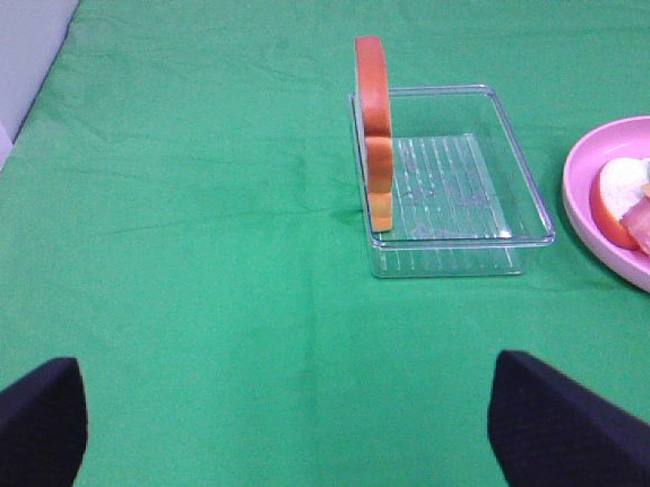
distance camera the slice at 374,130
No need to be exact. Answer: roughly 0.40 m
Which way is the slice at 374,130 from the fingertips, left or right, and how far? No need to be exact. Answer: 0.07 m to the right
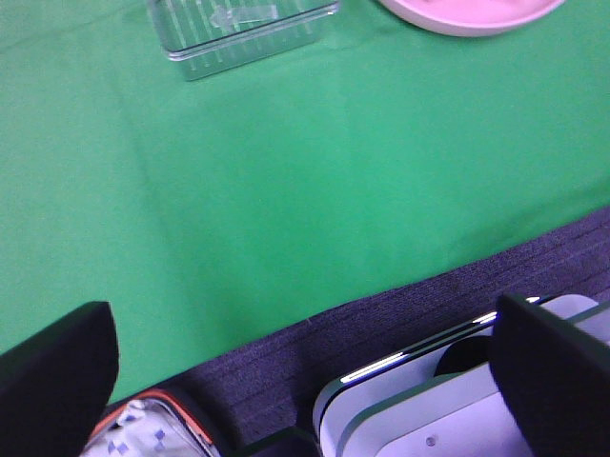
distance camera the plate at 466,14
No need to be exact. Answer: roughly 0.39 m
Which way is the plate at 466,14 from the fingertips, left or right, and how far? No need to be exact. Answer: 0.14 m to the right
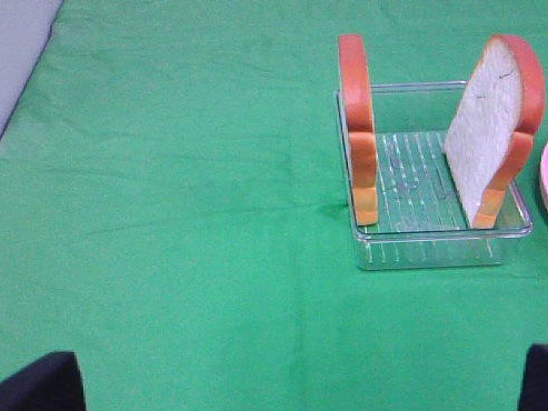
distance camera the bread at 494,121
No need to be exact. Answer: roughly 0.43 m
Which way is the bread at 494,121 from the fingertips, left or right, and how far? No need to be exact. Answer: 0.15 m to the right
